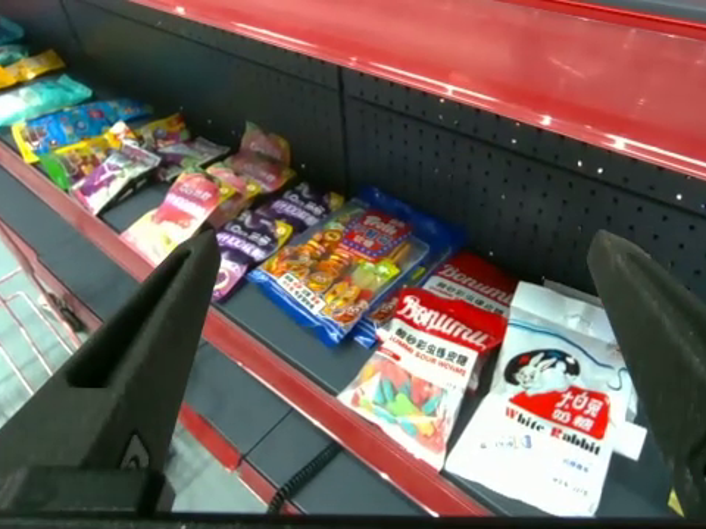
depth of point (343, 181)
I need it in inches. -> 31.0 in
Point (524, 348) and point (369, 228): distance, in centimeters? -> 26.7 cm
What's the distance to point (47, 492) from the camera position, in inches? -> 2.4 in
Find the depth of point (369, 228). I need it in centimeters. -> 66.9 cm
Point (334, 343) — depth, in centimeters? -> 55.3 cm
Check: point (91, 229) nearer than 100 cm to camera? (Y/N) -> Y
